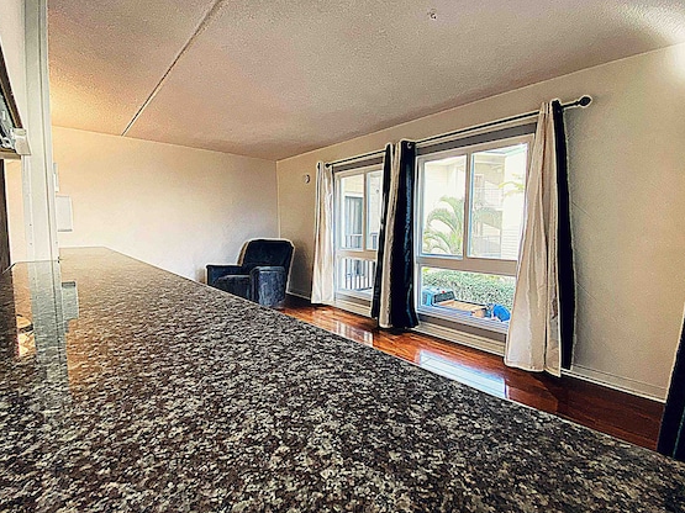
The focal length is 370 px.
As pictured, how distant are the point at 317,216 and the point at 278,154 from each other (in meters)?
1.25

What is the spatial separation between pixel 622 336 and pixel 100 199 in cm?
532

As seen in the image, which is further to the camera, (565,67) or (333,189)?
(333,189)

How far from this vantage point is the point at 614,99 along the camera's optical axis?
2511 millimetres

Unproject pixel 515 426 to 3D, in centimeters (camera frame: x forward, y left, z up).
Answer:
(36, -16, -16)

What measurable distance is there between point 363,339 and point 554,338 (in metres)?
1.71

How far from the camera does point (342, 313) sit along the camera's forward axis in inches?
193

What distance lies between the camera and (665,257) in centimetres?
236

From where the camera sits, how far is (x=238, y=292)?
189 inches

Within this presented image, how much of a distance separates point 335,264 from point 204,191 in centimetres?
213

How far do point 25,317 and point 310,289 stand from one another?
195 inches

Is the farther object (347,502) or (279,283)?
(279,283)

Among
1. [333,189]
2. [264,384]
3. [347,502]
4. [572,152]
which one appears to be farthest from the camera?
[333,189]

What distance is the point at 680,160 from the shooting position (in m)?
2.26

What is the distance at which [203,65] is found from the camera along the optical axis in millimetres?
2548

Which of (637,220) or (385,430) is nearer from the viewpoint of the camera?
(385,430)

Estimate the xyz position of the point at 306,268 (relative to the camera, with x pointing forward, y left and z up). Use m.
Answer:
(5.75, 0.55, -0.18)

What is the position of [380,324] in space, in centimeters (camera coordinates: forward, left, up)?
(416, -42, -76)

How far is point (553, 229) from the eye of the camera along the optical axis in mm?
2740

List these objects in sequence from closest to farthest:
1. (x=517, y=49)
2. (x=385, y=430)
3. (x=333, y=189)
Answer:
(x=385, y=430) < (x=517, y=49) < (x=333, y=189)

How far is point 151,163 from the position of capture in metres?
4.82

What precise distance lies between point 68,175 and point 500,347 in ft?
16.1

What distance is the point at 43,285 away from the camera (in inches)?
43.2
